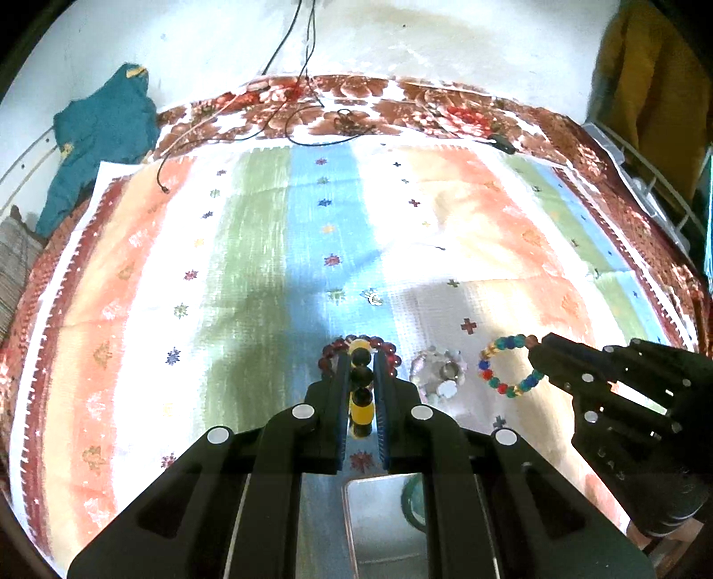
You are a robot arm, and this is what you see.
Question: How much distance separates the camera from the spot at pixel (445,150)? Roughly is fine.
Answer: around 546 mm

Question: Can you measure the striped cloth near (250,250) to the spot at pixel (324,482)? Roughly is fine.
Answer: around 288 mm

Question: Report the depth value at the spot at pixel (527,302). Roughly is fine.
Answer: around 320 mm

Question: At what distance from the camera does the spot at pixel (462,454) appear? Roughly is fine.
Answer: around 60 mm

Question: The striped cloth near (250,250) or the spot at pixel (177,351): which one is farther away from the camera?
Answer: the striped cloth near (250,250)

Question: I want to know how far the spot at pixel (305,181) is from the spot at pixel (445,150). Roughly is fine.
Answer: around 338 mm

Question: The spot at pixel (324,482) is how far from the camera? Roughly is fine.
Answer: around 196 mm

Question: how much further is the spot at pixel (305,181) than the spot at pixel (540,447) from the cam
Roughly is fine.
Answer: around 216 mm

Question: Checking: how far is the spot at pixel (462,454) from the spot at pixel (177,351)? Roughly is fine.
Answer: around 294 mm

